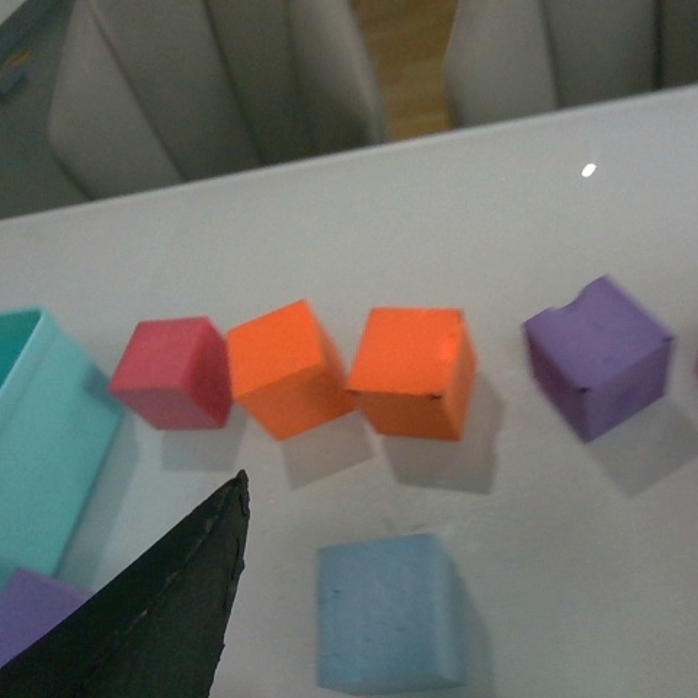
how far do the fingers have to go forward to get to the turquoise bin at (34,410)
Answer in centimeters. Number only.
23.6
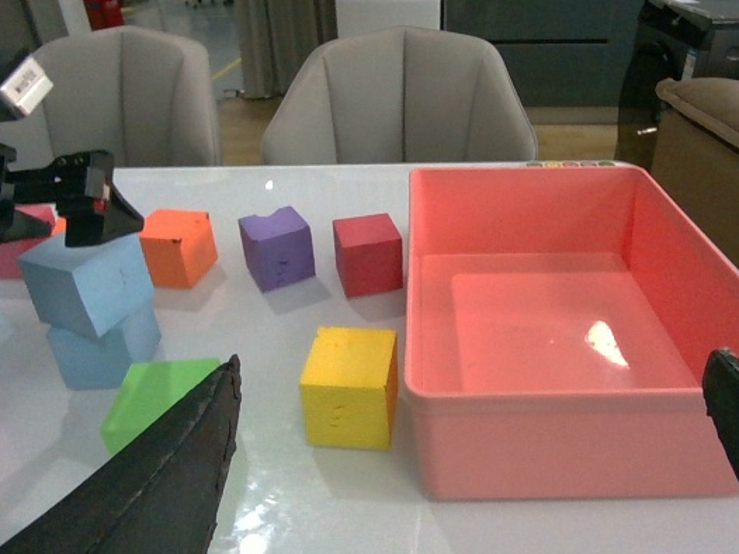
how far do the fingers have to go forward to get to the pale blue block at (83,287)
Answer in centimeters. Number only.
25.4
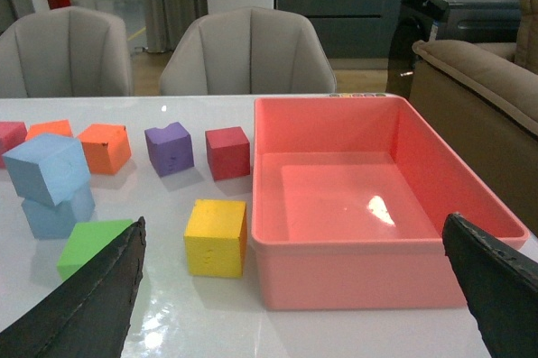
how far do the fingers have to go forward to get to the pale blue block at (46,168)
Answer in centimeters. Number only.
25.9
